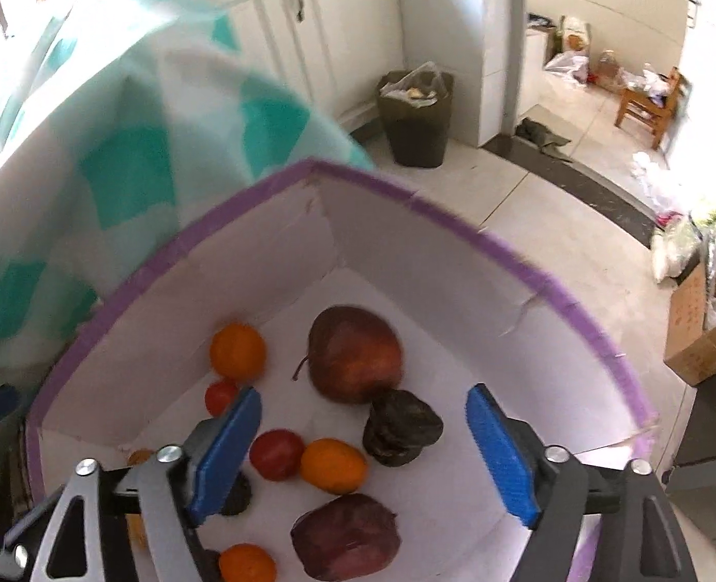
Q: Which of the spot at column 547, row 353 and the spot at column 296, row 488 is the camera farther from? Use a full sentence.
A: As for the spot at column 547, row 353 and the spot at column 296, row 488, the farther away is the spot at column 296, row 488.
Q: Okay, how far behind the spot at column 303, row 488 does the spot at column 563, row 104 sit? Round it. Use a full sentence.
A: The range offset of the spot at column 563, row 104 beyond the spot at column 303, row 488 is 43 in.
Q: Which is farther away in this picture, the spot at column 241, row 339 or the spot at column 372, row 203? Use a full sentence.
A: Of the pair the spot at column 241, row 339 and the spot at column 372, row 203, the one farther out is the spot at column 241, row 339.
